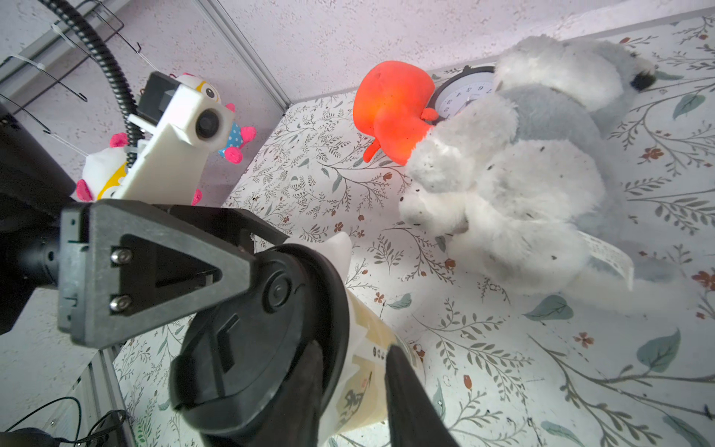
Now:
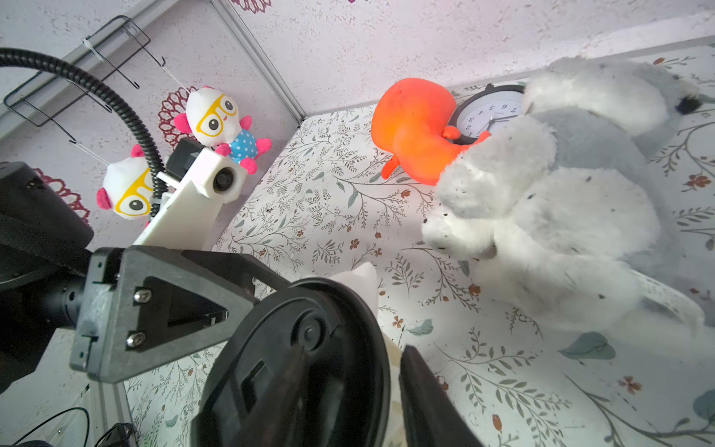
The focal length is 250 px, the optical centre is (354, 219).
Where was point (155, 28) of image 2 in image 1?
[128, 13]
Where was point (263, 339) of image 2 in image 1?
[236, 303]
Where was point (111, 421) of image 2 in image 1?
[104, 408]
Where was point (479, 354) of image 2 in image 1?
[453, 322]
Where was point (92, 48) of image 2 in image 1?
[61, 34]
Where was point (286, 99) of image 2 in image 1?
[270, 86]
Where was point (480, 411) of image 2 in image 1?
[453, 373]
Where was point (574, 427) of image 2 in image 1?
[534, 380]
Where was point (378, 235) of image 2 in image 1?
[361, 217]
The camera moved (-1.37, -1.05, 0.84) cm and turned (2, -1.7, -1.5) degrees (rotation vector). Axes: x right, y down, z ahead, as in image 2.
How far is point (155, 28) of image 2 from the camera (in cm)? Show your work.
In image 1: (128, 13)
Lens distortion: small, but non-square pixels can throw off triangulation
Depth ≈ 53.0 cm
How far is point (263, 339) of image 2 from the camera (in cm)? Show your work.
In image 1: (236, 303)
Lens distortion: small, but non-square pixels can throw off triangulation
Depth ≈ 11.8 cm
